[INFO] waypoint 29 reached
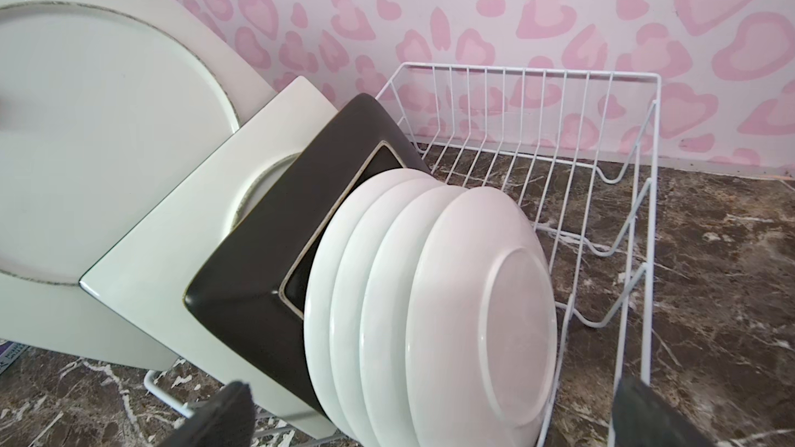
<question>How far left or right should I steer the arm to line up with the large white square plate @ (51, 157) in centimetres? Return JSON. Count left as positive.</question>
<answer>{"left_cm": 21.9}</answer>
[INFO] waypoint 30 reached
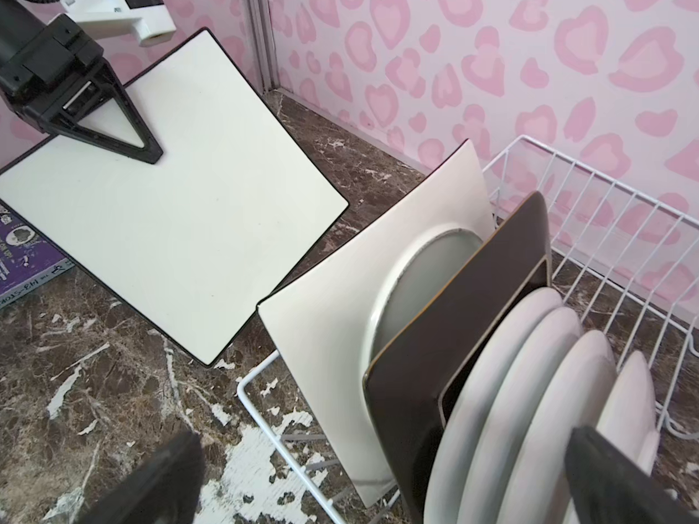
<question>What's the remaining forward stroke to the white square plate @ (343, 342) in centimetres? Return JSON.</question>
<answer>{"result_cm": 11.4}</answer>
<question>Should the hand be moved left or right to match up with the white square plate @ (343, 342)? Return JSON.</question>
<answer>{"result": "left"}</answer>
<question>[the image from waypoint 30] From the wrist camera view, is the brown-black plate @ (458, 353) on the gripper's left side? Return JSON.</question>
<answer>{"result": false}</answer>
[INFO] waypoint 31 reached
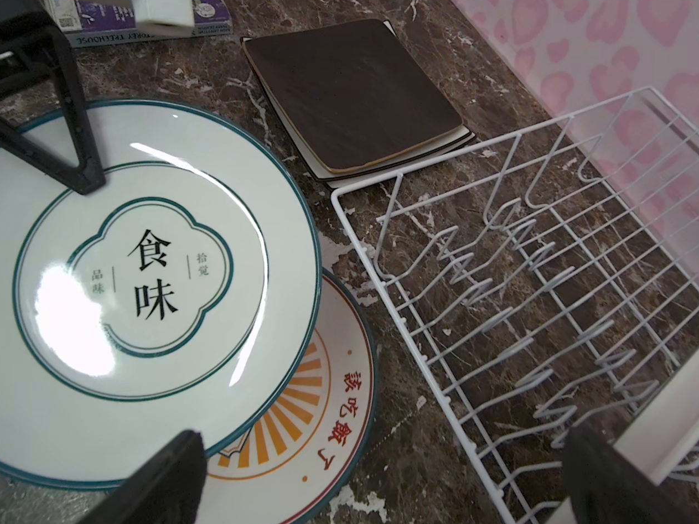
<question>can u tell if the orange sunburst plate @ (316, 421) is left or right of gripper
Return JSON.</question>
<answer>{"result": "left"}</answer>
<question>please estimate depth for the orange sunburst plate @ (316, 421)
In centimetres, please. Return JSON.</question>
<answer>{"result_cm": 28.7}</answer>
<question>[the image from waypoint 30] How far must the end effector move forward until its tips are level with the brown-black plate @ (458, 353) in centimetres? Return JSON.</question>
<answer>{"result_cm": 10.1}</answer>
